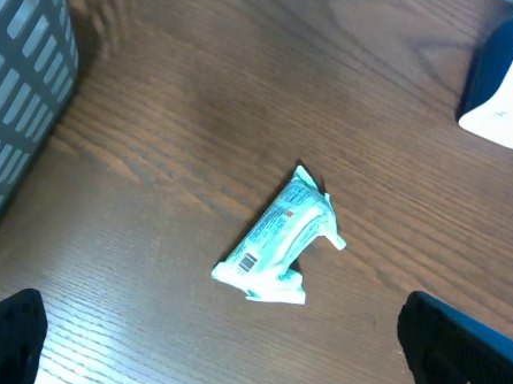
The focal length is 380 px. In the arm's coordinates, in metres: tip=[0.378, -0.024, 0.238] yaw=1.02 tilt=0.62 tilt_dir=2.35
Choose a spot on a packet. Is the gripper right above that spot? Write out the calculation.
Packet: pixel (298, 219)
Where the gripper would land: (172, 255)
Gap right in the image: about 0.102 m
Gap up in the image: about 0.032 m
Image right, in the arm's axes = (cos(yaw), sin(yaw)) = (cos(1.02), sin(1.02)) = (0.523, 0.852)
Image up, in the arm's axes = (-sin(yaw), cos(yaw)) = (-0.852, 0.523)
Move = gap right * image right + gap up * image up = 0.102 * (0.523, 0.852) + 0.032 * (-0.852, 0.523) = (0.026, 0.104) m
Goal = tip + move = (0.378, -0.024) + (0.026, 0.104) = (0.404, 0.080) m
Length of the move = sqrt(0.026^2 + 0.104^2) = 0.107 m
Lined up (within 0.02 m)? 0.107 >= 0.02, so no
